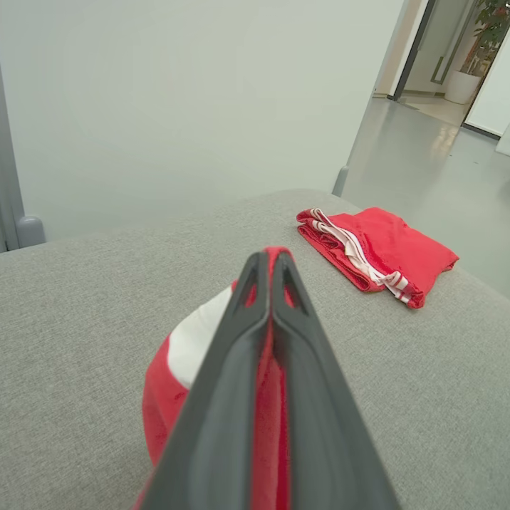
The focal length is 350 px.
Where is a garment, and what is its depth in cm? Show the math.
Position in the image: (387, 257)
Opposite edges: (310, 209), (432, 286)
Apparent size = sqrt((432 - 310)^2 + (286 - 209)^2) = 144 px
Real size: about 18.7 cm
Distance = focal length * real size / apparent size = 350 * 18.7 / 144 = 45.5 cm
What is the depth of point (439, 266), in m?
0.491
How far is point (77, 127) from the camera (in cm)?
60.0
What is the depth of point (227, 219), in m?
0.516
